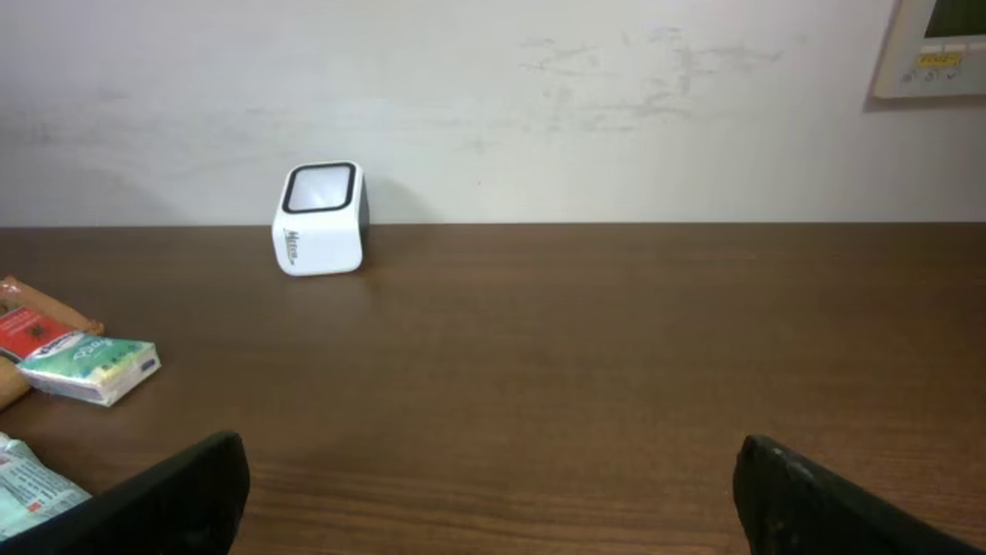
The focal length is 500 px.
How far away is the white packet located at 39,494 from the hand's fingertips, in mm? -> Roughly 313 mm.
